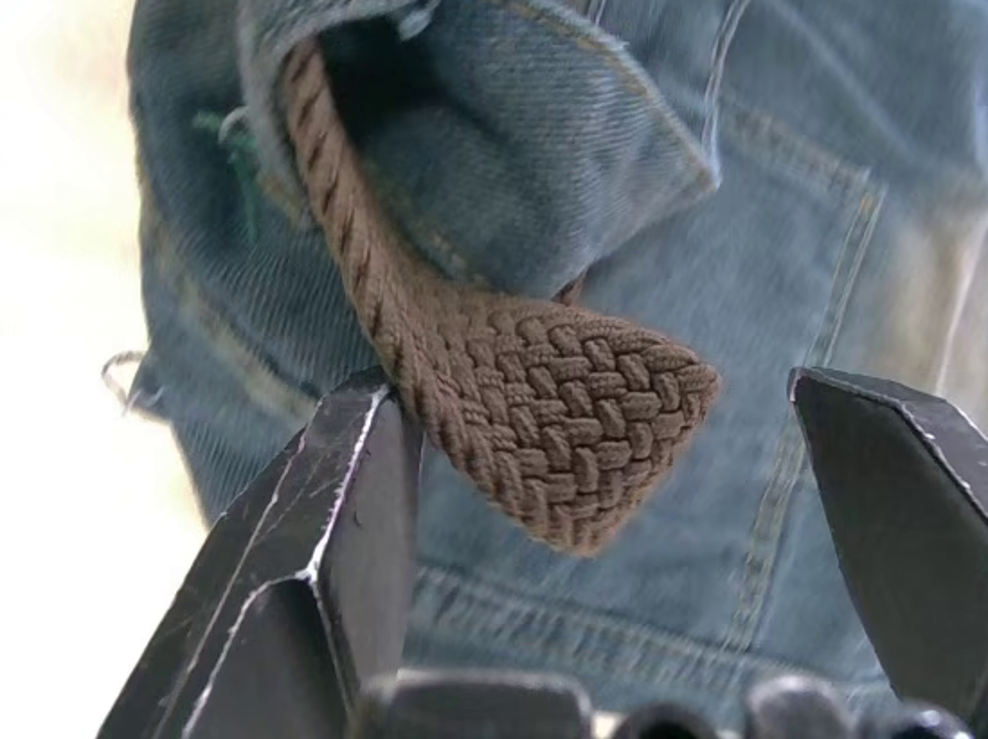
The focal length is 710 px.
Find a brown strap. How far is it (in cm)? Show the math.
Location: (558, 405)
Edges: (306, 191), (658, 481)
Apparent span = √((658 − 306)² + (481 − 191)²) = 456 px
True span ≈ 5.8 cm
Depth = focal length × true span ÷ apparent span = 710 × 5.8 ÷ 456 = 9.0 cm
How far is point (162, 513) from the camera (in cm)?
12.9
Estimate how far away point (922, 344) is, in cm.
21.7
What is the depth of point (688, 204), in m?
0.168
